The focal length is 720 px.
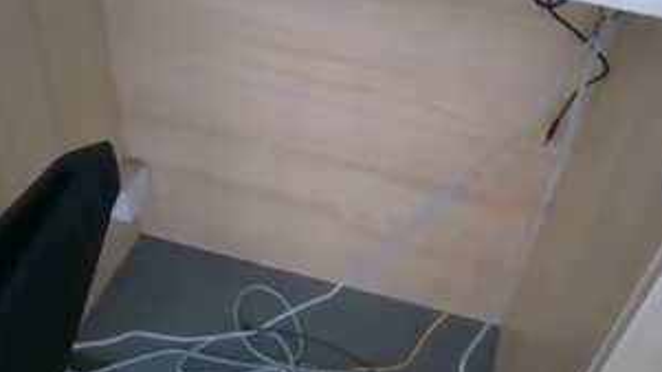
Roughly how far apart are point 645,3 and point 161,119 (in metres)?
0.945

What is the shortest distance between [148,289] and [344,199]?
42.3cm

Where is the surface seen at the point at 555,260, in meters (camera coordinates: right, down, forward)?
(0.294, 0.098, 0.938)

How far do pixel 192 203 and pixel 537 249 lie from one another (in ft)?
2.059

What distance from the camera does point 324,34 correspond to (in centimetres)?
103.8

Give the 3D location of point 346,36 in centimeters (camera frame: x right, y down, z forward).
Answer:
(2.6, -21.0, 103.2)

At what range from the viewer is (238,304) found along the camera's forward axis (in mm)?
1352

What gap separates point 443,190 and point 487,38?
288 mm

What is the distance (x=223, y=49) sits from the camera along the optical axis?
3.618 feet

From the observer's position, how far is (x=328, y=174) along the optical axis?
1.221 meters

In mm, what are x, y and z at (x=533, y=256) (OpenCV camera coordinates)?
(321, 111, 1136)

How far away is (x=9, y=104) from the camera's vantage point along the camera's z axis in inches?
37.84

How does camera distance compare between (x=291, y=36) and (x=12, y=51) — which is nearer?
(x=12, y=51)

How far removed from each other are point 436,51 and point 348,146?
23.2cm

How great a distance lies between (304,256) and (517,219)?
0.412 m

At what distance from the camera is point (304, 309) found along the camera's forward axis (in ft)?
4.412

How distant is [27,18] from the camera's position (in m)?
0.946

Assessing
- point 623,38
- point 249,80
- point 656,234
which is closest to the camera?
point 656,234

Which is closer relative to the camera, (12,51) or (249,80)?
(12,51)

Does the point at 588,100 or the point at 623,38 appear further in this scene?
the point at 588,100

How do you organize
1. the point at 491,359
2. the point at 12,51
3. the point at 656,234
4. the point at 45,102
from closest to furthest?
1. the point at 656,234
2. the point at 12,51
3. the point at 45,102
4. the point at 491,359

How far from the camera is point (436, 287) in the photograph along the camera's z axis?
1.335 meters

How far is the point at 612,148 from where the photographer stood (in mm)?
772
